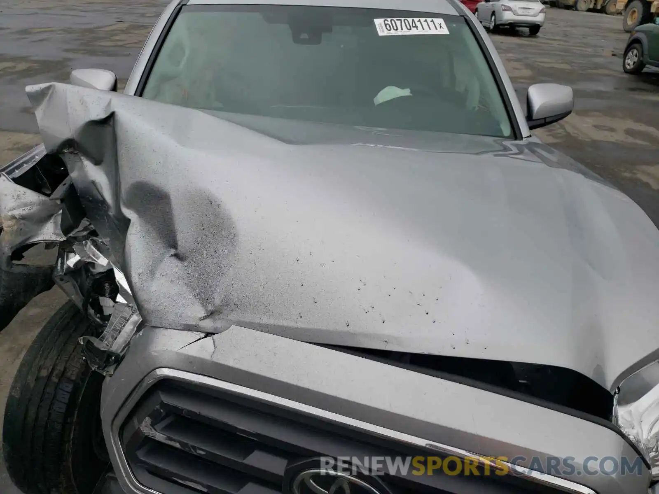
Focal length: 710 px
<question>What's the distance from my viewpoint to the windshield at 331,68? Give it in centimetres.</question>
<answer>~279.0 cm</answer>
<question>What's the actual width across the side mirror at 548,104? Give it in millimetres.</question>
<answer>~214 mm</answer>
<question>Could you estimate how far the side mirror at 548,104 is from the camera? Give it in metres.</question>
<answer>~2.890 m</answer>
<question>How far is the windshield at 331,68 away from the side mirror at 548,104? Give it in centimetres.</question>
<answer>~90.2 cm</answer>
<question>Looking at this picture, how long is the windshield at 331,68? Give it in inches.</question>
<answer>~52.8 in</answer>
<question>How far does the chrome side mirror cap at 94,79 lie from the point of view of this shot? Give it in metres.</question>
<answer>~2.780 m</answer>
